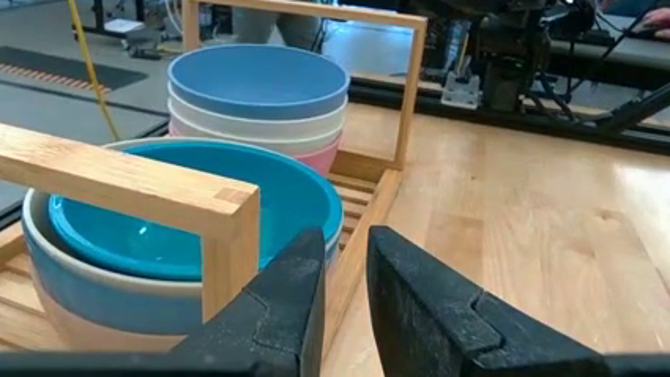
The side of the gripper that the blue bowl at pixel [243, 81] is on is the left.
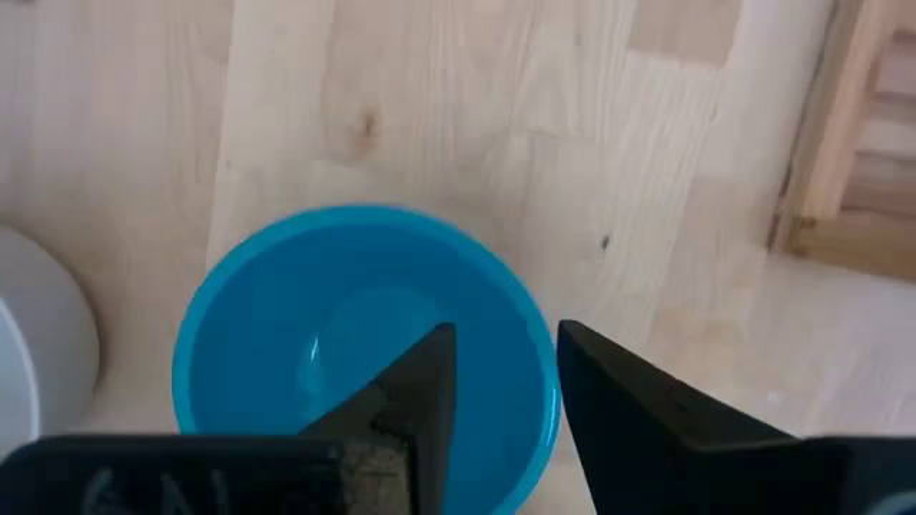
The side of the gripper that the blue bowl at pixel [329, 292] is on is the left.
